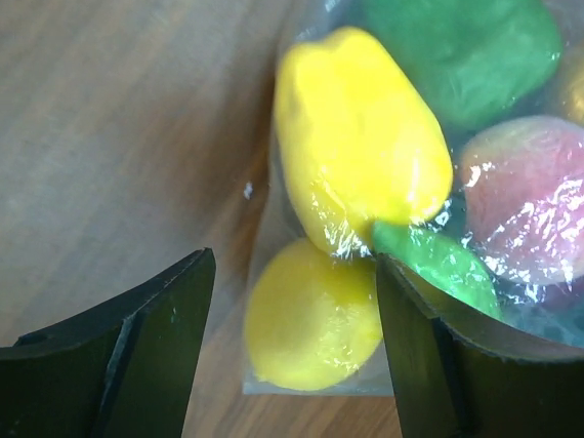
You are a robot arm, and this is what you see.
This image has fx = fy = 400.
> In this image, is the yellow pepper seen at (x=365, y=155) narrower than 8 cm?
Yep
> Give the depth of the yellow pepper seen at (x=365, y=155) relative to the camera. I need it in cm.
14.4
